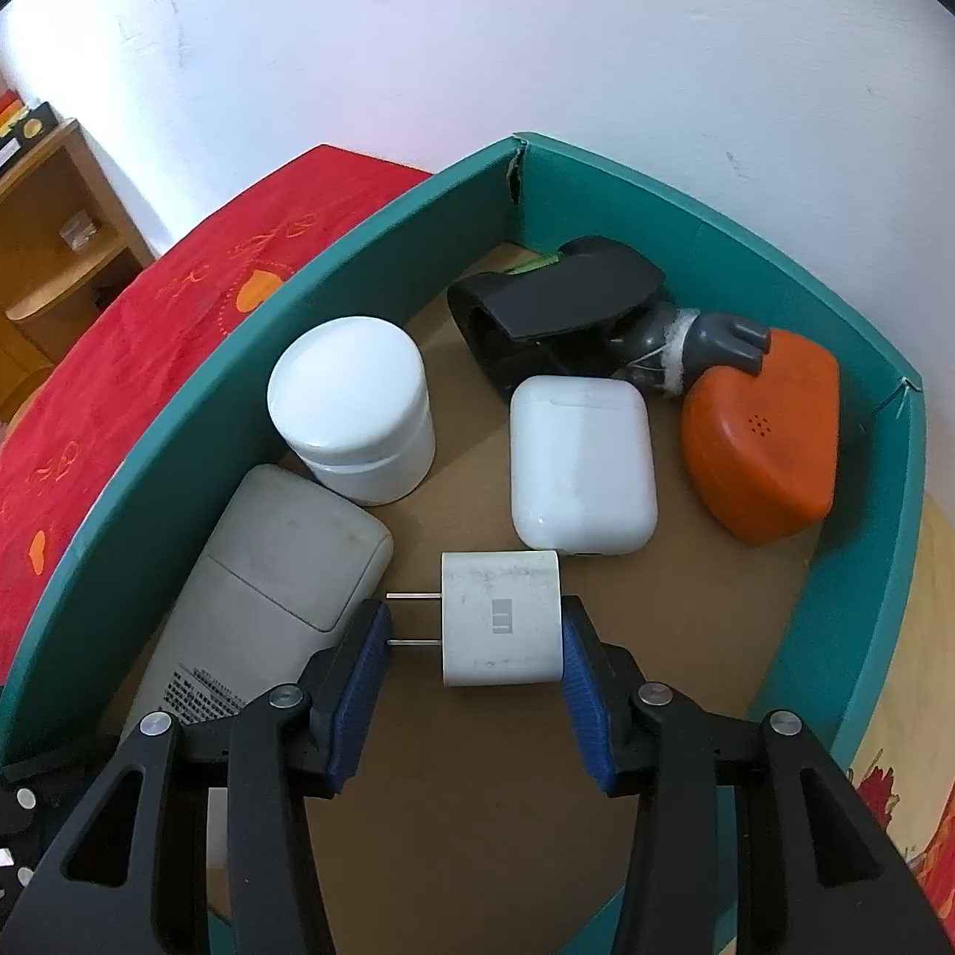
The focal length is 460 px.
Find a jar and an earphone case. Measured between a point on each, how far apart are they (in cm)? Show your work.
Jar: pixel (352, 412), depth: about 10.2 cm
Earphone case: pixel (579, 471), depth: about 12.1 cm
Offset across the image: about 5.8 cm
Depth offset = 12.1 - 10.2 = 1.9 cm
Total distance = sqrt(offset across the image^2 + depth offset^2) = sqrt(5.8^2 + 1.9^2) = 6.1 cm
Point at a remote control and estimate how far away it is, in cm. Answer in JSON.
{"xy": [275, 581], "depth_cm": 11.5}
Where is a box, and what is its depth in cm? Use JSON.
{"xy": [848, 588], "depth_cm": 9.8}
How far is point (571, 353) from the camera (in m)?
0.132
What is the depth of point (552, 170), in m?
0.135
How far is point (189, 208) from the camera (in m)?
0.437
